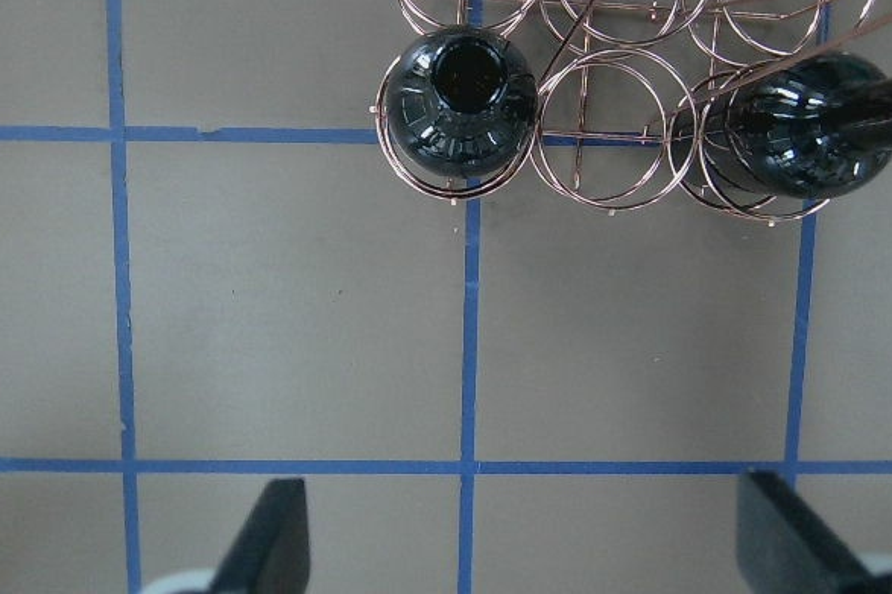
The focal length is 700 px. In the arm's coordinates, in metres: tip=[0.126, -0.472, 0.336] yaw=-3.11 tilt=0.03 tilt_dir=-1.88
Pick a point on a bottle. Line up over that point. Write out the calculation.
Bottle: at (459, 96)
Spot straight below the gripper: (478, 283)
Gap right in the picture ≈ -0.012 m
Gap up in the picture ≈ 0.098 m
Picture right, in the arm's axes = (cos(yaw), sin(yaw)) = (cos(-3.11), sin(-3.11)) = (-1.000, -0.032)
Picture up, in the arm's axes = (-sin(yaw), cos(yaw)) = (0.032, -1.000)
Move = gap right × picture right + gap up × picture up = -0.012 × (-1.000, -0.032) + 0.098 × (0.032, -1.000) = (0.015, -0.098) m
Goal = tip + move = (0.126, -0.472) + (0.015, -0.098) = (0.141, -0.570) m
Distance to move = √(0.015² + (-0.098)²) = 0.099 m
Lined up before the move (within 0.02 m)? 0.099 ≥ 0.02, so no
